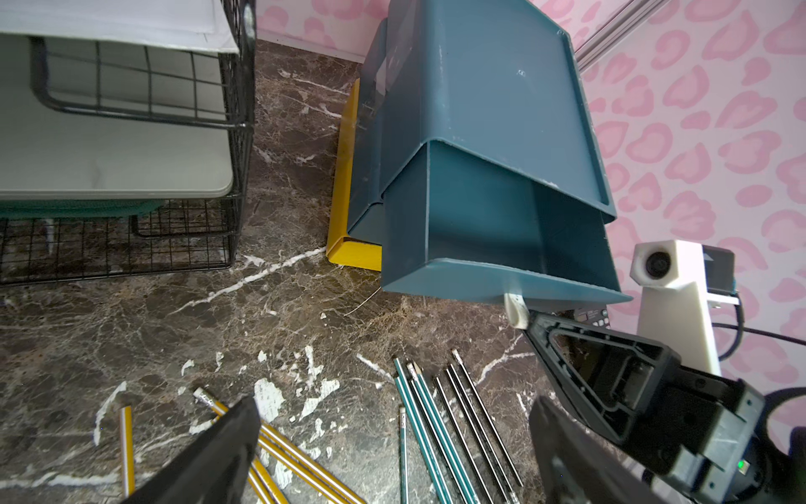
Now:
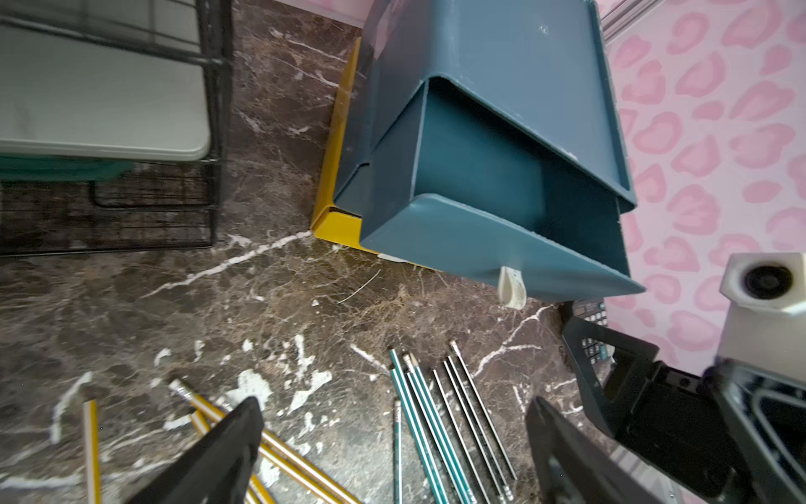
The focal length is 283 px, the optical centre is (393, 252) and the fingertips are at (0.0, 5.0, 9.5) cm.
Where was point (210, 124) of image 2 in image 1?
[233, 167]
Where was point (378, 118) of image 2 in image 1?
[384, 164]
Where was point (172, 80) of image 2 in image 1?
[203, 136]
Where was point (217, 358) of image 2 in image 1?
[235, 368]
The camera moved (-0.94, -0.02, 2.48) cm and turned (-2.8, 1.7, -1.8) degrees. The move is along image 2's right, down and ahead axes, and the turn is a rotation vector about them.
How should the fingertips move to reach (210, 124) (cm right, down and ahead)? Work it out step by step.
Match in image 1: (233, 167)
Lens distortion: small, but non-square pixels can throw off triangulation
Depth by eye ~ 13.5 cm
Right of the camera ~ -8.7 cm
Down from the camera ~ -5.7 cm
Offset = (right, down, depth) - fingertips = (-8.7, -5.7, 13.5) - (0.0, 5.0, 9.5) = (-8.7, -10.7, 4.0) cm
Would closing now pinch that exact spot? no
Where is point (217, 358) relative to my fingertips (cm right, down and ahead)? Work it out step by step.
Match in image 1: (235, 368)
Lens distortion: small
Corrected for the turn = (235, 368) rotated by (2.8, -1.7, 1.8) degrees = (223, 349)
Shift in y = 349 - 358 = -9 px, too small to triangulate
Depth by eye ~ 24.5 cm
Right of the camera ~ -15.2 cm
Down from the camera ~ 8.7 cm
Offset = (right, down, depth) - fingertips = (-15.2, 8.7, 24.5) - (0.0, 5.0, 9.5) = (-15.2, 3.7, 15.0) cm
Would closing now pinch that exact spot? no
